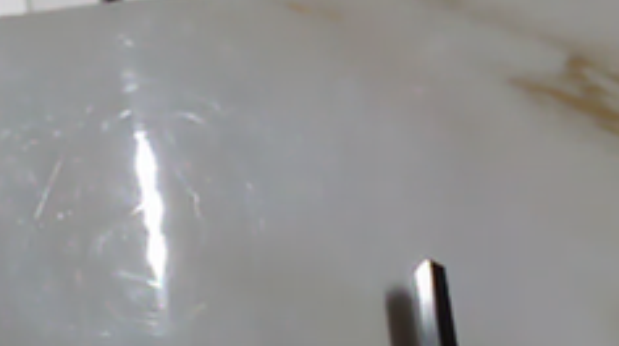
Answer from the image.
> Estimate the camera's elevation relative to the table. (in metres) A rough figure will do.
0.24 meters.
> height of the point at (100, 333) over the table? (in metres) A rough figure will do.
0.00 meters.
